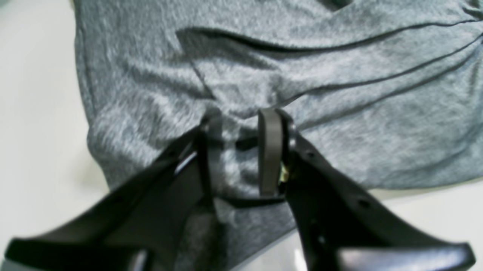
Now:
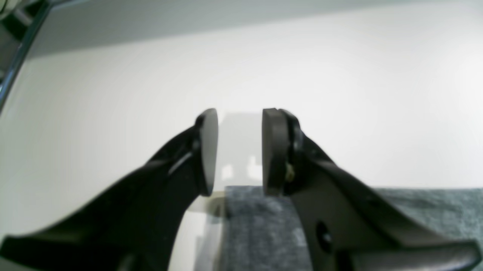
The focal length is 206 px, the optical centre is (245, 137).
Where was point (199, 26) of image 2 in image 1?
out of view
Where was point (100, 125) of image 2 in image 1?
out of view
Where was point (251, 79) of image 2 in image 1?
out of view
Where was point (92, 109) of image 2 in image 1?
out of view
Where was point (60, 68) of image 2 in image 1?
out of view
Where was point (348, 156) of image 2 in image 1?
[63, 78]
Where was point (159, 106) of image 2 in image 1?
out of view
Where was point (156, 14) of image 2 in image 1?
out of view
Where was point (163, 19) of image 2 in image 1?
out of view
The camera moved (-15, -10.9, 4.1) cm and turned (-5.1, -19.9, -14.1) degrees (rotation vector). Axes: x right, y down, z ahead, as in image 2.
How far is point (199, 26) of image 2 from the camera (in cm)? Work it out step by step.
Match in image 1: out of view, so can't triangulate
Estimated depth ≈ 24.5 cm
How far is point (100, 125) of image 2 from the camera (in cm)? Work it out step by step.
Match in image 1: out of view, so can't triangulate
Estimated depth ≈ 24.0 cm
